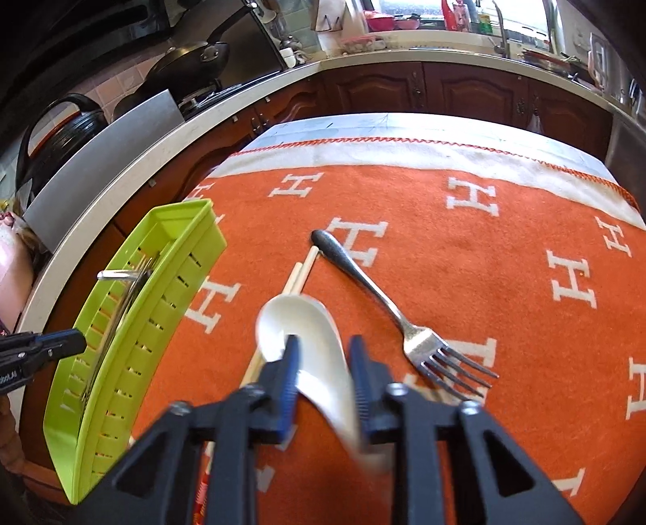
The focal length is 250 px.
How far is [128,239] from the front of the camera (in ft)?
0.671

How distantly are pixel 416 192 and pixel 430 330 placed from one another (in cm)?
12.5

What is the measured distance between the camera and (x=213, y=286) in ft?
0.615

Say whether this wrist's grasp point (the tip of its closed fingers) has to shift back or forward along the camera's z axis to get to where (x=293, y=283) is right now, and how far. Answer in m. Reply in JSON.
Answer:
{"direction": "forward", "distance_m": 0.037}

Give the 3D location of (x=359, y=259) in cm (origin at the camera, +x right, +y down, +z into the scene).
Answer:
(2.4, -1.3, 16.6)

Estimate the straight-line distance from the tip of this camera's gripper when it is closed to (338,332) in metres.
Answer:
0.013

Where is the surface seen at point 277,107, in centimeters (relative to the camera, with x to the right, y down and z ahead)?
(-12.4, -45.5, 53.5)

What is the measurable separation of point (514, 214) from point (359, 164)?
0.532 feet

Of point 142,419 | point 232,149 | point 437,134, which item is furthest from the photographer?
point 232,149

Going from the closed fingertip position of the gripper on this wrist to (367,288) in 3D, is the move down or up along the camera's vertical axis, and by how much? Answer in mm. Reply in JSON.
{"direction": "up", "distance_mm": 31}

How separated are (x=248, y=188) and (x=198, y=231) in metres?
0.118

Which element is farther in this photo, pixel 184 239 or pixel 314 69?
pixel 314 69

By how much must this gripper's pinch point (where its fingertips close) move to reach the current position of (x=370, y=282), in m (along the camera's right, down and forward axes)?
(0.027, -0.034, 0.019)

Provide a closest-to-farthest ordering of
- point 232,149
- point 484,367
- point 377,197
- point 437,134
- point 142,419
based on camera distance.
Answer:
point 484,367
point 142,419
point 377,197
point 437,134
point 232,149

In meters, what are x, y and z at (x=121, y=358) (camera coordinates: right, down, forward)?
(-0.139, 0.055, 0.120)

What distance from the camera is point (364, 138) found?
28.4cm

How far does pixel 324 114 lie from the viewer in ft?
2.437

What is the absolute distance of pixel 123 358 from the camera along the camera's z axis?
0.122 metres

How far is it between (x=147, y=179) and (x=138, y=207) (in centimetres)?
4.7

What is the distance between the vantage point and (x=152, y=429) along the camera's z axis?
52 mm

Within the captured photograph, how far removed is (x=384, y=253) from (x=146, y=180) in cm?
37.0

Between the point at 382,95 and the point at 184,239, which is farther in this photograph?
the point at 382,95

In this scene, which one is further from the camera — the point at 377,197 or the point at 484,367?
the point at 377,197

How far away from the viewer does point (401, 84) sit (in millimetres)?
599

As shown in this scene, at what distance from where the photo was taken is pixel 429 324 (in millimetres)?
126

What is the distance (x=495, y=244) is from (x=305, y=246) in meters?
0.142

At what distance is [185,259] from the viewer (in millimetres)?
171
